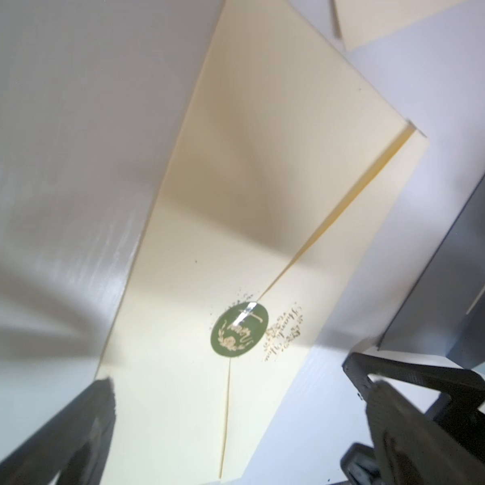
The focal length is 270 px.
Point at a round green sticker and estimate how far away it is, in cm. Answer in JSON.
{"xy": [241, 325], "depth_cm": 12.9}
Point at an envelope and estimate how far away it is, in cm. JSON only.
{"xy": [297, 154], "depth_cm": 10.5}
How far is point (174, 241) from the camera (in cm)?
10.0
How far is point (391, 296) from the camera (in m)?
0.171
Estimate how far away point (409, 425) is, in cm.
7.2
